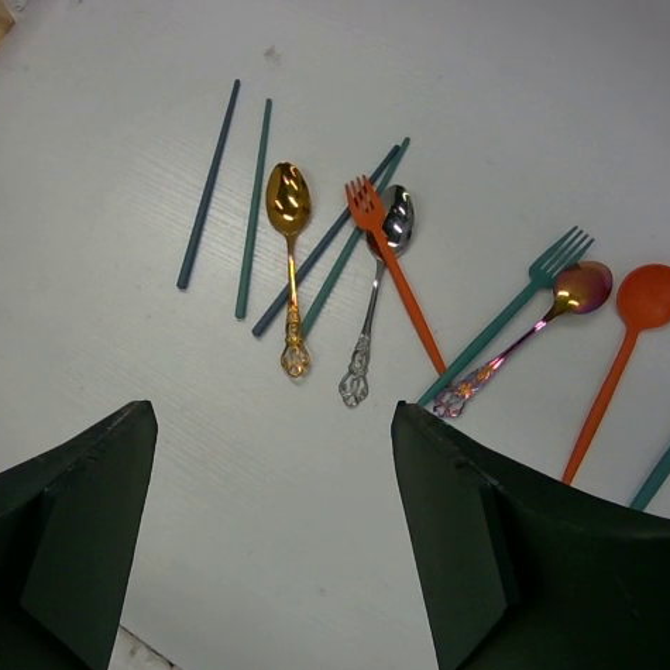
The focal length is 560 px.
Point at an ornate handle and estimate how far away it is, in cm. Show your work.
Position in the image: (354, 387)
Opposite edges: (352, 407), (356, 345)
Size in pixels = √((356 − 352)² + (407 − 345)²) = 62 px
Real size ≈ 4.4 cm
Depth = focal length × real size / size in pixels = 560 × 4.4 / 62 = 39.7 cm
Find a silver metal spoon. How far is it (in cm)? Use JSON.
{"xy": [402, 217], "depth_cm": 40.2}
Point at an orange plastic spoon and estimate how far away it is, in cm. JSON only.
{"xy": [652, 289], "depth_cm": 37.3}
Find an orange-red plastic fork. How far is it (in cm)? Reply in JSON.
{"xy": [364, 203], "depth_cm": 41.4}
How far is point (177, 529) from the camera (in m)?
0.386
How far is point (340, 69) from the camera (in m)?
0.455
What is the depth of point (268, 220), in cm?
42.7
